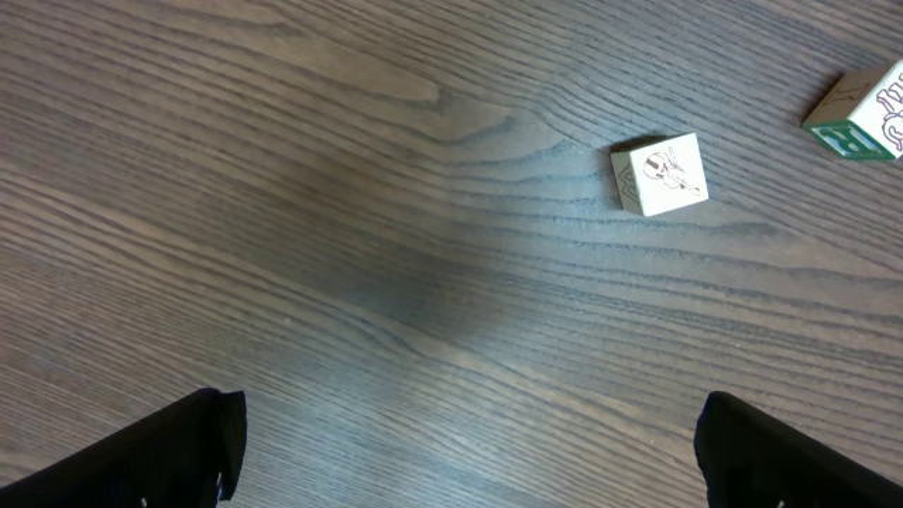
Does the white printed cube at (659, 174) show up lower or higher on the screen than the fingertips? Higher
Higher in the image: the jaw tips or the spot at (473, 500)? The jaw tips
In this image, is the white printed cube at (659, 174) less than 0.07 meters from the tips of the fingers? No
